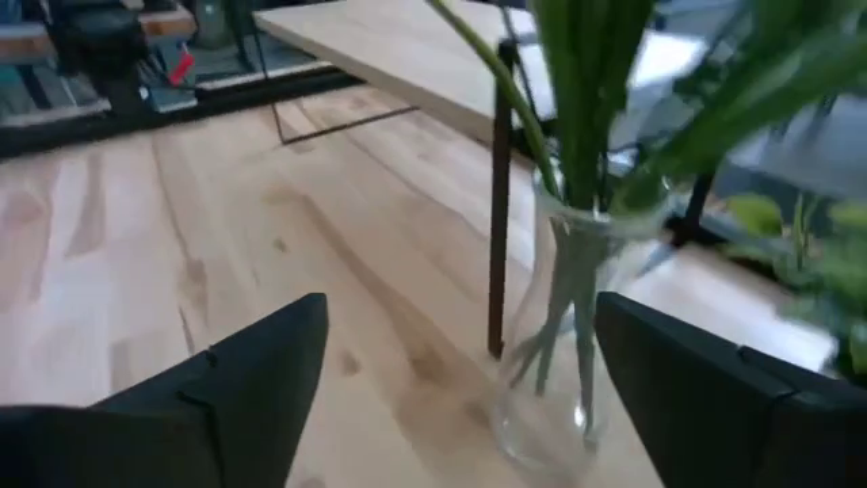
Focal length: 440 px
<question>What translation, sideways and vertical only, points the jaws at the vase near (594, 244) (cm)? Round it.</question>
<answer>right by 4 cm / up by 0 cm</answer>
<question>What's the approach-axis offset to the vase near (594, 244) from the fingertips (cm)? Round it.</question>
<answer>4 cm</answer>
